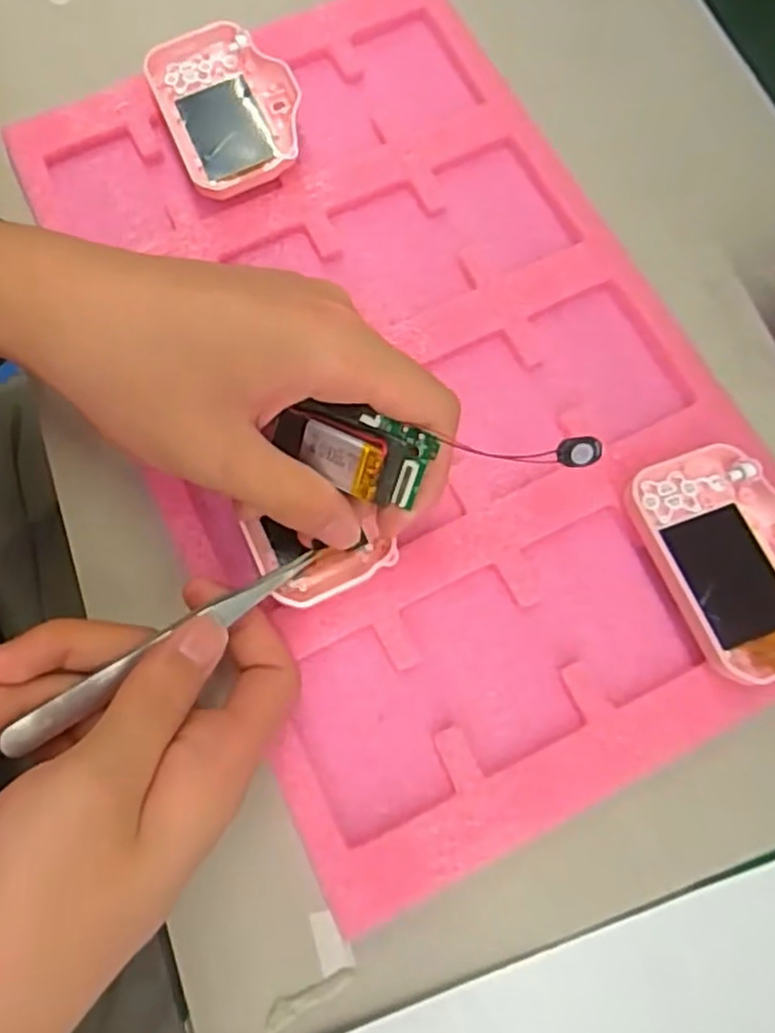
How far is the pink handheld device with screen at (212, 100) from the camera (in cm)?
34.2
